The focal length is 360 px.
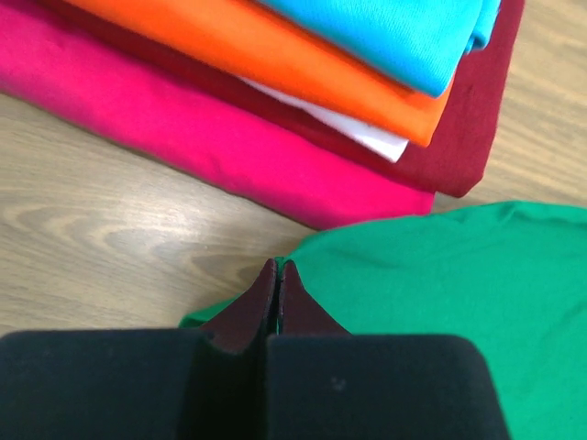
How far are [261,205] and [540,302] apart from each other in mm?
209

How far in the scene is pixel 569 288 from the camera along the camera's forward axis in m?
0.258

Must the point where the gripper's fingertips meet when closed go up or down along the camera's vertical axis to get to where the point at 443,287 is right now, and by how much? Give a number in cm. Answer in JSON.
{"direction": "down", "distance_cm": 2.3}

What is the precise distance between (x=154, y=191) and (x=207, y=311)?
0.076 metres

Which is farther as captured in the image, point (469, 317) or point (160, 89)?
point (469, 317)

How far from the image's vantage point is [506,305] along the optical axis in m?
0.247

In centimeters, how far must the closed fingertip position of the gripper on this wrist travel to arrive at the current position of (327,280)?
7.5

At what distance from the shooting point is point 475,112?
0.201 meters

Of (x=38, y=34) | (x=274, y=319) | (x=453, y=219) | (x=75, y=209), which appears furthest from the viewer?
(x=453, y=219)

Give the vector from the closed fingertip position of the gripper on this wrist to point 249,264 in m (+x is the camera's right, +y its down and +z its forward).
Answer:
(-0.022, 0.005, 0.068)

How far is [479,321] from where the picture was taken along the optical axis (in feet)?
0.796

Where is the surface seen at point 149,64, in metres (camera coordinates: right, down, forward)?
(-0.075, -0.082, 0.183)

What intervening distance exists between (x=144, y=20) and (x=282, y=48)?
0.058 m

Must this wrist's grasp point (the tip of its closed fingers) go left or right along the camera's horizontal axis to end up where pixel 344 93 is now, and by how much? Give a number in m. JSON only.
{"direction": "right", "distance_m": 0.028}

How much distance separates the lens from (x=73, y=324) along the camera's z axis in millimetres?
194

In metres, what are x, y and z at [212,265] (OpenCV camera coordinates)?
(-0.049, 0.024, 0.212)

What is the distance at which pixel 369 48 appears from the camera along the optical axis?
0.140 meters

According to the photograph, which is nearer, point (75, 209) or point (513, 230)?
point (75, 209)

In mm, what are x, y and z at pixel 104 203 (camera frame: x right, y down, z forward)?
(-108, -12, 201)

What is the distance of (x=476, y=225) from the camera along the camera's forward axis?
0.243 metres

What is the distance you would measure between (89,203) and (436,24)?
193 mm

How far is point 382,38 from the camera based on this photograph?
5.40 inches

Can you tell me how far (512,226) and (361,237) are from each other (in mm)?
120

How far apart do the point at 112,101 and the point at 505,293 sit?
0.886 feet

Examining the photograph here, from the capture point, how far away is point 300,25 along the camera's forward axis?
5.52 inches

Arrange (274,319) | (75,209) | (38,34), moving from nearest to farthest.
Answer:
(274,319)
(38,34)
(75,209)

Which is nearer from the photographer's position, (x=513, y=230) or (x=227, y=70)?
(x=227, y=70)
